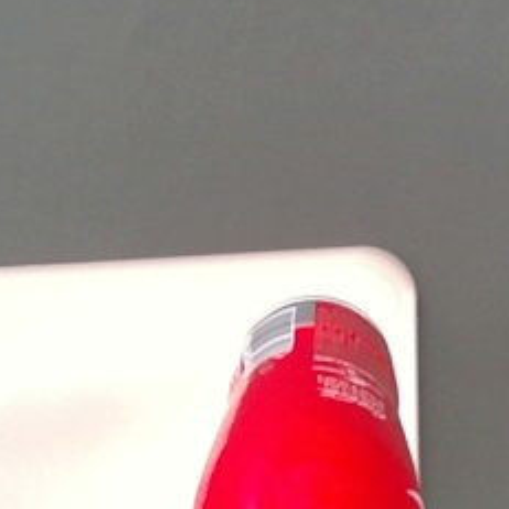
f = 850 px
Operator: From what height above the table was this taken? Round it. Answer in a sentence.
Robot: The camera is at 53 cm.
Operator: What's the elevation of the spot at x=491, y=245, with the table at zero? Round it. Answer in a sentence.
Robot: It's 0 cm up.
